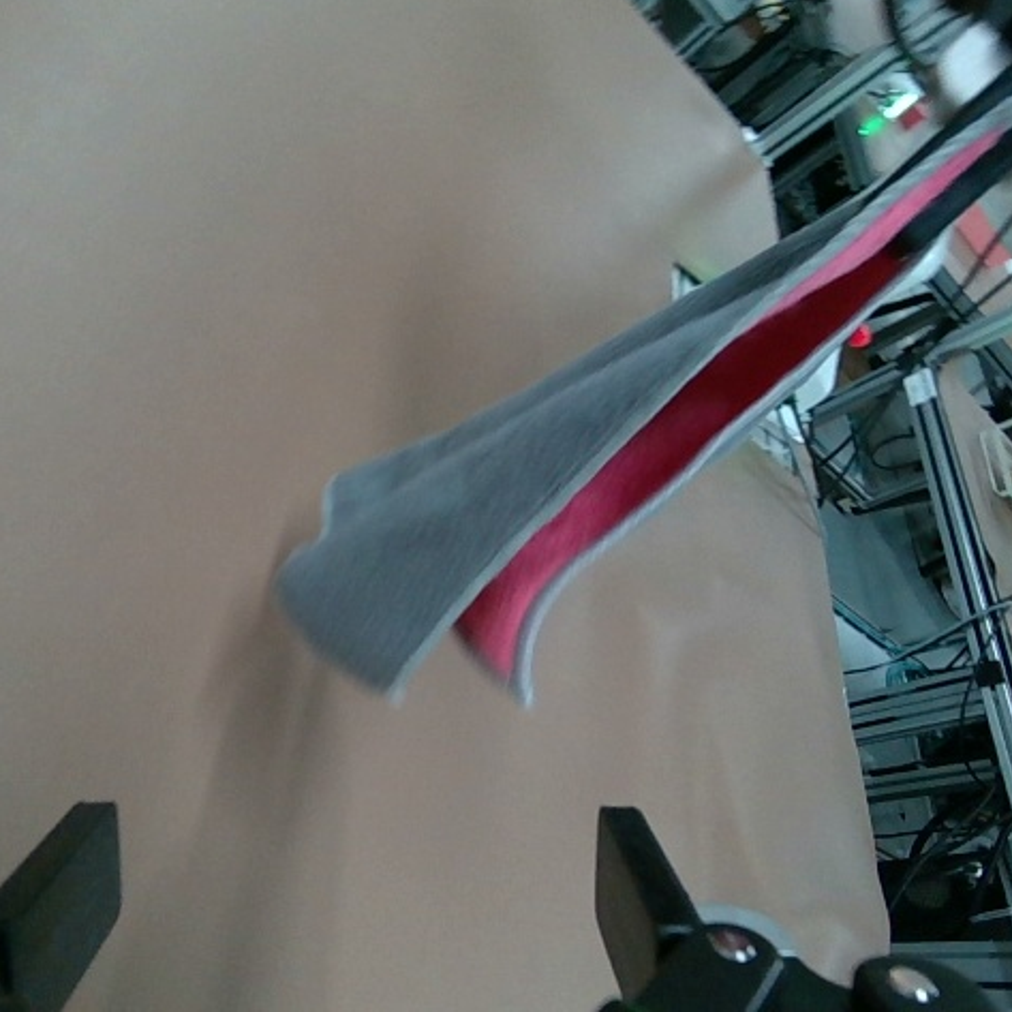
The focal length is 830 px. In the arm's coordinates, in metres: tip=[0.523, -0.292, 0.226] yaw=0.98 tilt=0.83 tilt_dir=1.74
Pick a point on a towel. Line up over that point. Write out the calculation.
Towel: pixel (645, 458)
Spot straight below the gripper: (33, 866)
Error right in the picture ≈ 0.101 m
Error up in the picture ≈ 0.111 m
Picture right, in the arm's axes = (cos(yaw), sin(yaw)) = (cos(0.98), sin(0.98)) = (0.557, 0.830)
Picture up, in the arm's axes = (-sin(yaw), cos(yaw)) = (-0.830, 0.557)
Move = error right × picture right + error up × picture up = 0.101 × (0.557, 0.830) + 0.111 × (-0.830, 0.557) = (-0.036, 0.146) m
Target = tip + move = (0.523, -0.292) + (-0.036, 0.146) = (0.487, -0.146) m
Distance to move = √((-0.036)² + 0.146²) = 0.150 m
Lined up before moving (within 0.02 m)? 0.150 ≥ 0.02, so no
